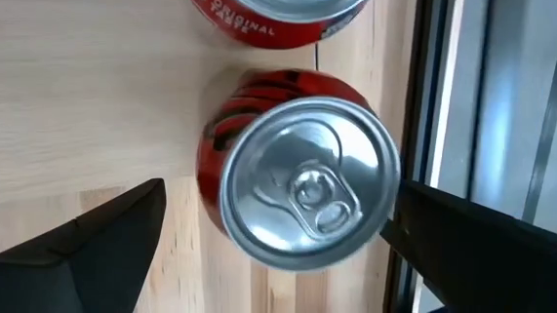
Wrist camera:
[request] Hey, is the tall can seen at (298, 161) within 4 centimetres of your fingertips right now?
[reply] yes
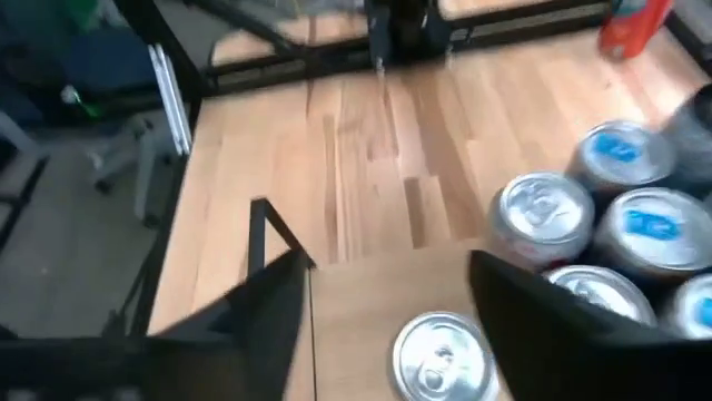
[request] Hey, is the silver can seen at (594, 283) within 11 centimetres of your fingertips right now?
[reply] no
